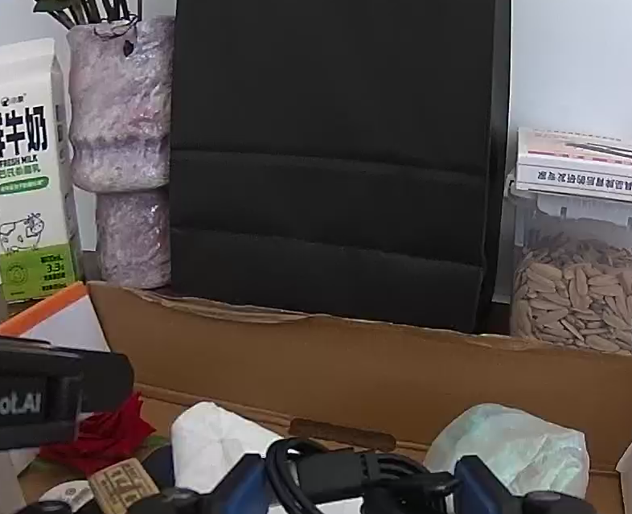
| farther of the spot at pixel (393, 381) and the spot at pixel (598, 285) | the spot at pixel (598, 285) |
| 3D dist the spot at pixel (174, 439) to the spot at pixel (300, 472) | 9.5 cm |
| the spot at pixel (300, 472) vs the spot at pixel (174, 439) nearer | the spot at pixel (300, 472) |
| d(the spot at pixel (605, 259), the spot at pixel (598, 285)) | 1.7 cm |
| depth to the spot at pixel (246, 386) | 32.2 cm |
